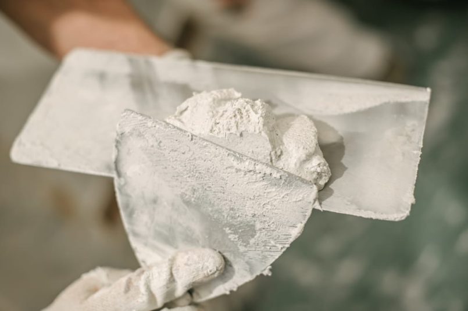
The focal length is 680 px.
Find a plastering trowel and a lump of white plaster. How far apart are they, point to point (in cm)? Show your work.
Plastering trowel: pixel (203, 175), depth ≈ 45.2 cm
Lump of white plaster: pixel (255, 131), depth ≈ 44.4 cm
Difference across the image ≈ 4.4 cm
Depth difference = 45.2 − 44.4 = 0.8 cm
Straight-line distance = √(difference across the image² + depth difference²) = √(4.4² + 0.8²) = 4.5 cm
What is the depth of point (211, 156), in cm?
44.2
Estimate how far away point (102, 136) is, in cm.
51.7
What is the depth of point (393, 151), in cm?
47.0
